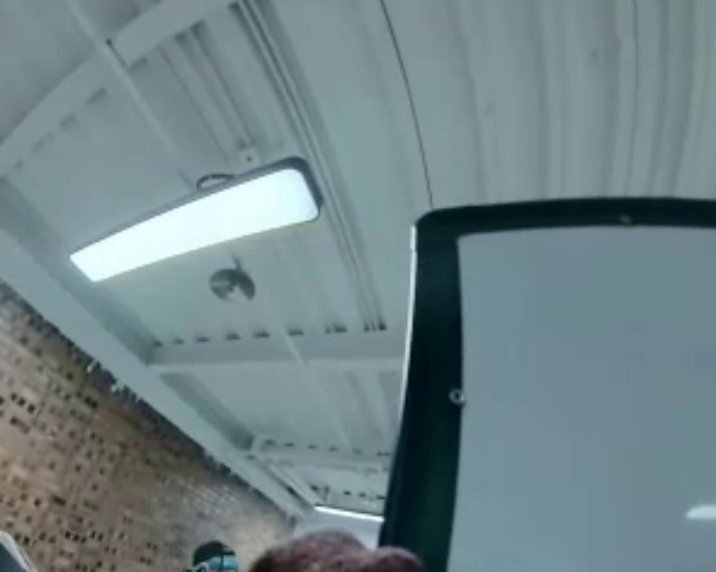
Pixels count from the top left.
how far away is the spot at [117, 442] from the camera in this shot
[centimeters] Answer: Roughly 193.8 cm
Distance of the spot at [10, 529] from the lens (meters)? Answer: Roughly 1.069 m
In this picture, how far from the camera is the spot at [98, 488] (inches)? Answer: Roughly 66.7 in
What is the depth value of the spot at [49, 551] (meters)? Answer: Roughly 1.231 m
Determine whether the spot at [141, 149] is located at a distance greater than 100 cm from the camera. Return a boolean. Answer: True
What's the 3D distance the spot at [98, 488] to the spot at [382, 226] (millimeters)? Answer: Roughly 2296 mm
